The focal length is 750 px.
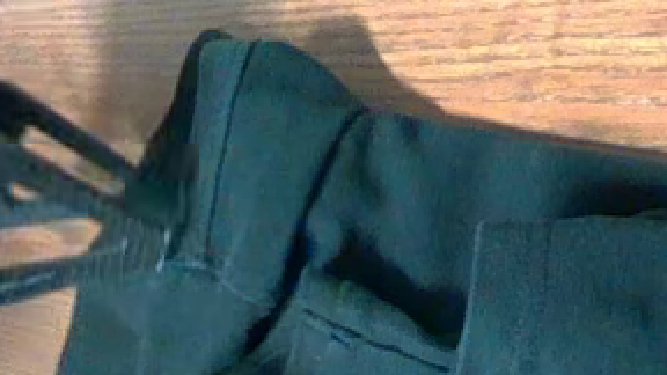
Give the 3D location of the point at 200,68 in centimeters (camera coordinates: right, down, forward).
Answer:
(-4.9, -4.5, 31.3)

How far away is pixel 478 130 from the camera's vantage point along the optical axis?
271 mm

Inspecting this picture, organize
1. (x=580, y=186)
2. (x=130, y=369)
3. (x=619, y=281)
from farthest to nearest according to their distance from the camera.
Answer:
(x=130, y=369) > (x=580, y=186) > (x=619, y=281)

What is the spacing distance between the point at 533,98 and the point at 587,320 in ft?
0.290

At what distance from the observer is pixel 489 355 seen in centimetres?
22.5

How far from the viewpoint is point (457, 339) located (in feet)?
0.803

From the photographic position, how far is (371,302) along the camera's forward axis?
0.265 meters

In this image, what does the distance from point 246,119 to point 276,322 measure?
77 mm

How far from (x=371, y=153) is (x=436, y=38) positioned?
55 millimetres

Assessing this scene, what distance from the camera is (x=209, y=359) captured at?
29.5cm

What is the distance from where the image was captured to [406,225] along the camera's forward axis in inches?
10.79

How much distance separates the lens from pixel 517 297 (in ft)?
0.747

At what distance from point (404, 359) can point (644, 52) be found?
0.133 meters

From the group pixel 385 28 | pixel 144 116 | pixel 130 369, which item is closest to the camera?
pixel 385 28

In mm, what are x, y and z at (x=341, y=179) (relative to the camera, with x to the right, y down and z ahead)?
(4, -3, 288)

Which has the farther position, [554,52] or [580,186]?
[554,52]

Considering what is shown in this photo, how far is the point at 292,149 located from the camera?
29.3 cm

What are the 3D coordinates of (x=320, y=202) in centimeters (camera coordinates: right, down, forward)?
(-0.4, 0.6, 29.1)

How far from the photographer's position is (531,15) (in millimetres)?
277

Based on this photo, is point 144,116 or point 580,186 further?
point 144,116

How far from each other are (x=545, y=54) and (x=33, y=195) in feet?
0.579

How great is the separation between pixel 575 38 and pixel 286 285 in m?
0.141

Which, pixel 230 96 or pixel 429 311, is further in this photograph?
pixel 230 96
